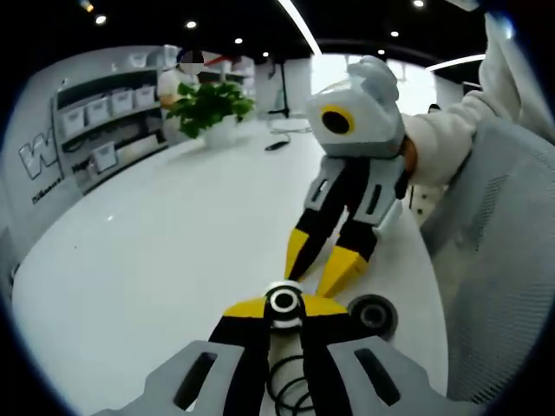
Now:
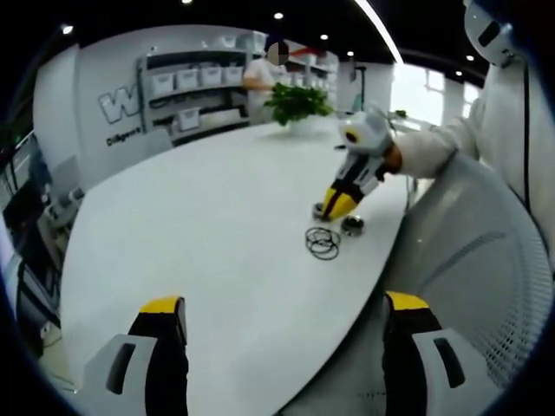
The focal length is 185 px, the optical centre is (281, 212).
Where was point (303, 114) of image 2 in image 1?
[217, 117]
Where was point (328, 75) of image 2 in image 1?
[244, 80]
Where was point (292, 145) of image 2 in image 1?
[208, 160]
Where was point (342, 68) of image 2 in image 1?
[259, 69]
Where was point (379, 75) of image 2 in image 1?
[296, 71]
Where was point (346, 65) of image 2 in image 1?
[263, 66]
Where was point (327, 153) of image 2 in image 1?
[257, 160]
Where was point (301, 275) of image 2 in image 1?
out of view
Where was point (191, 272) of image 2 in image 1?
out of view
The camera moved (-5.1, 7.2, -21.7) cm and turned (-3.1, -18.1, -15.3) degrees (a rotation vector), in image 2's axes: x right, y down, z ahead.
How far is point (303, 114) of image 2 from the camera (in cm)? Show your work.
Same point in image 1: (217, 117)
Lens distortion: too large to triangulate
Depth by eye ≈ 81.2 cm
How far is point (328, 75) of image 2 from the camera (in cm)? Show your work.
Same point in image 1: (244, 80)
Lens distortion: too large to triangulate
Depth by eye ≈ 338.0 cm
